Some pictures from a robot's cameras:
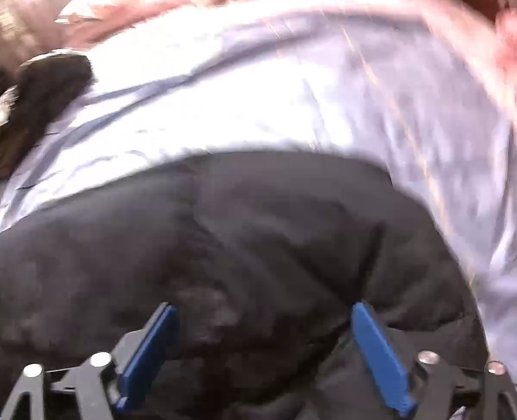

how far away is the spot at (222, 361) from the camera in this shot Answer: Somewhere near 134 mm.
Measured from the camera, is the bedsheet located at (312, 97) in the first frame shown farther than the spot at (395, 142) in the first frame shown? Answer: Yes
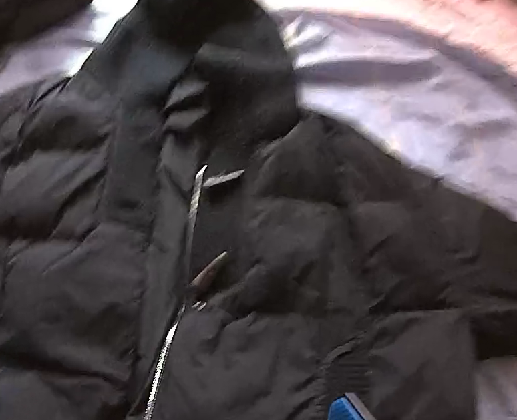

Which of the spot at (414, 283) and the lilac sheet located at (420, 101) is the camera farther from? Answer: the lilac sheet located at (420, 101)
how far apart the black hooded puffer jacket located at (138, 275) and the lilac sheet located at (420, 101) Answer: I get 548 mm.
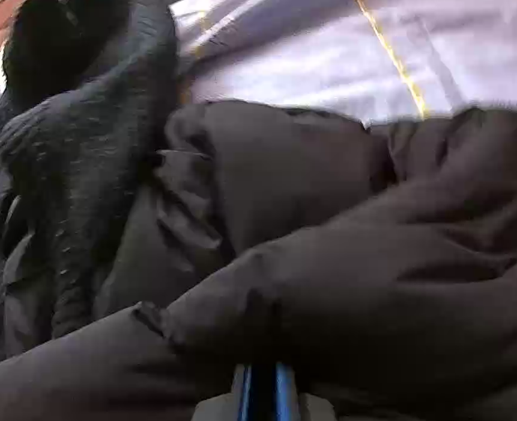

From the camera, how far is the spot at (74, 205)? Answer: Depth: 188 mm.
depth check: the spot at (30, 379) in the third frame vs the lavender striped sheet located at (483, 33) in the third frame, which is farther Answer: The lavender striped sheet located at (483, 33) in the third frame, I'd say.
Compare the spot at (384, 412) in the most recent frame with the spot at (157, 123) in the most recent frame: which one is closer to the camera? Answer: Closer: the spot at (384, 412) in the most recent frame
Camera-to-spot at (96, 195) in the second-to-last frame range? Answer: The camera is 415 mm from the spot at (96, 195) in the second-to-last frame.
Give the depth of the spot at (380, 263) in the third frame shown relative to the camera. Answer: I'd say 94 mm.
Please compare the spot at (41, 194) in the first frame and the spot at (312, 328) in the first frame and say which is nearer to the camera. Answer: The spot at (312, 328) in the first frame.
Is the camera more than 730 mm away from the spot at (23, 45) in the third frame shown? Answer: No
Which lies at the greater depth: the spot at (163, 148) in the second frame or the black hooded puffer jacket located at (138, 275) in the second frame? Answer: The spot at (163, 148) in the second frame is farther.
